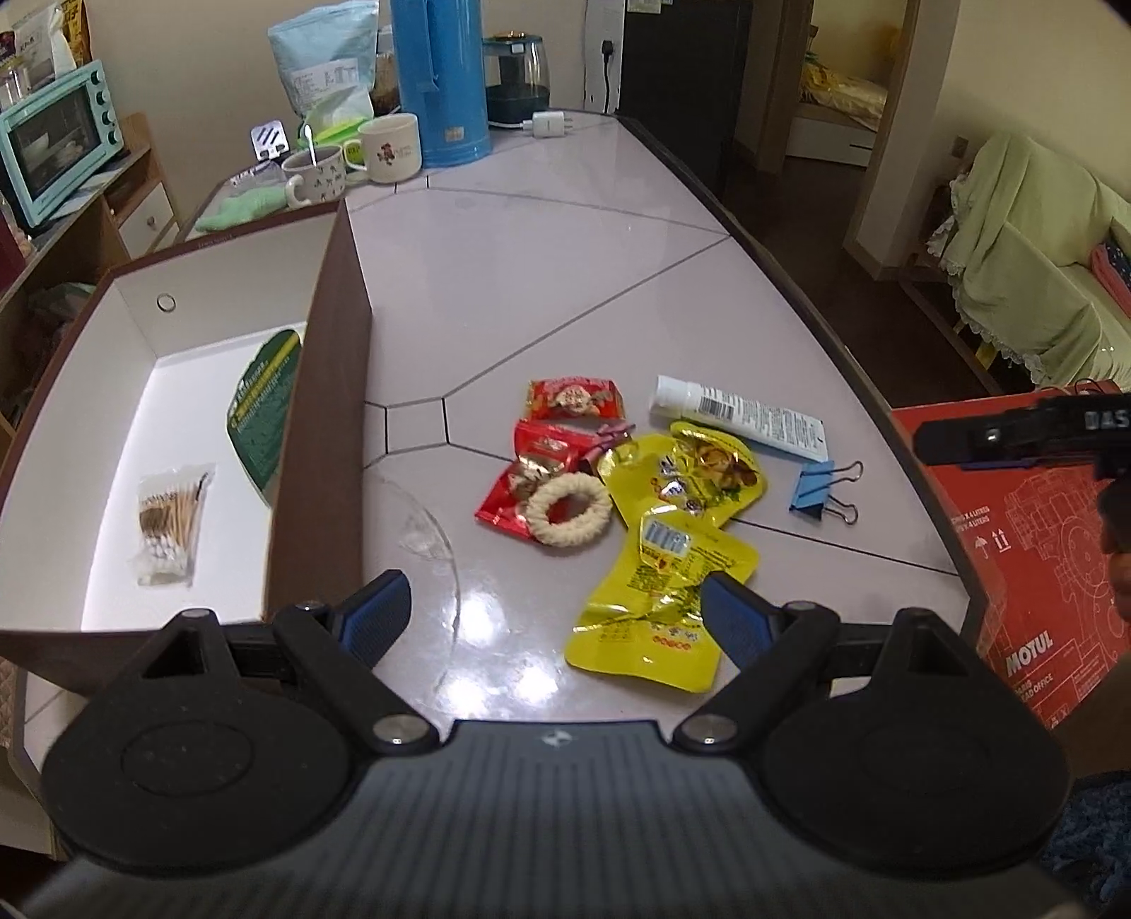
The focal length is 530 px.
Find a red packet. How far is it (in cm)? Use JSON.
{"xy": [548, 451], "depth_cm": 33.3}
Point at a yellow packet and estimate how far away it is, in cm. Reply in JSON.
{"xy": [642, 623], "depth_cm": 27.0}
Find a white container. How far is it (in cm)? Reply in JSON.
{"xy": [783, 429], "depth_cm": 35.9}
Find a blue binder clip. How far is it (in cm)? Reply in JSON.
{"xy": [818, 476], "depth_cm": 33.5}
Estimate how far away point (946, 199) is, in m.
1.486
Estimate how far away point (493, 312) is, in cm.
45.2
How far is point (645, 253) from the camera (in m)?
0.521
